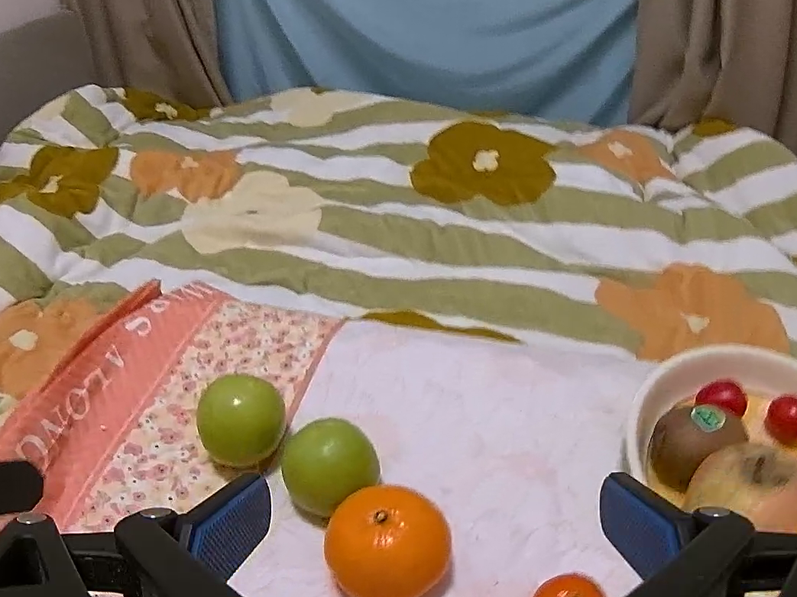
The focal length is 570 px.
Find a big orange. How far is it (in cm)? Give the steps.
Location: (387, 546)
Opposite edges: (324, 541), (451, 553)
Size in the image = sqrt((451 - 324)^2 + (553 - 541)^2) = 128 px
Physical size ≈ 6.0 cm
Distance from the camera = focal length * physical size / size in the image = 570 * 6.0 / 128 = 26.7 cm
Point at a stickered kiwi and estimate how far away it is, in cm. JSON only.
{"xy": [691, 441], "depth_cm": 29.2}
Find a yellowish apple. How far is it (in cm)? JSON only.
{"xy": [750, 483], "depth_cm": 24.2}
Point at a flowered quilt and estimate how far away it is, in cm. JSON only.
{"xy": [423, 235], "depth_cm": 84.4}
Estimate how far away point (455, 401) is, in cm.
37.3
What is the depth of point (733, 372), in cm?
36.0
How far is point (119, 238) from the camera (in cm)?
88.3
